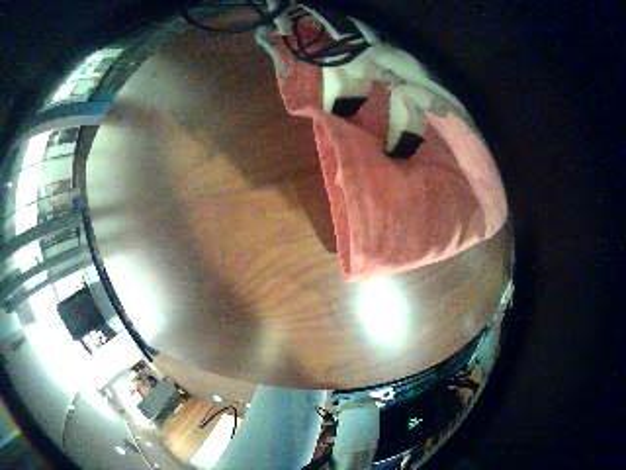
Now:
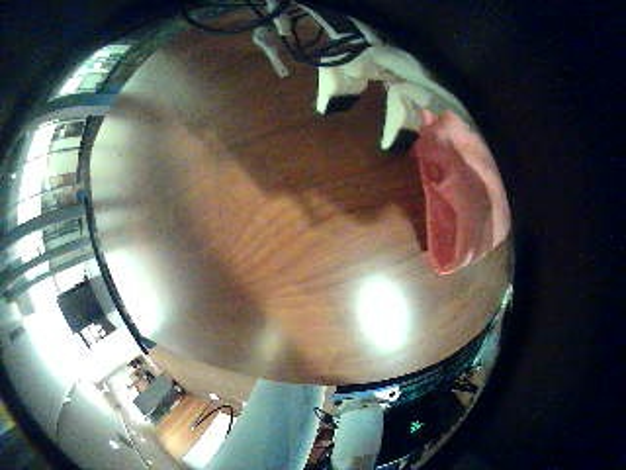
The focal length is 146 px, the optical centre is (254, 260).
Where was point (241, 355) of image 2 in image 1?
[242, 360]
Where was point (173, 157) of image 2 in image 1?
[170, 165]
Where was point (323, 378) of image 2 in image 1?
[322, 383]
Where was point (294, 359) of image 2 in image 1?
[294, 363]
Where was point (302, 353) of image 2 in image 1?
[301, 358]
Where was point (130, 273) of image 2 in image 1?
[129, 278]
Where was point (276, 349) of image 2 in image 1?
[276, 355]
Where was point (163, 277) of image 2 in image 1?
[163, 283]
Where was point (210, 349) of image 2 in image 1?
[211, 354]
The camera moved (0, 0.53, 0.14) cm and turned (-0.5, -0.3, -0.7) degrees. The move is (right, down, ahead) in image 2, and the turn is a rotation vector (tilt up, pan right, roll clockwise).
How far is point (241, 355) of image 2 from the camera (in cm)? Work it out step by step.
In image 1: (242, 360)
Lens distortion: too large to triangulate
Depth by eye ≈ 14.3 cm
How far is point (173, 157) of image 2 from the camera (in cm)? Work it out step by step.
In image 1: (170, 165)
Lens distortion: too large to triangulate
Depth by eye ≈ 9.8 cm
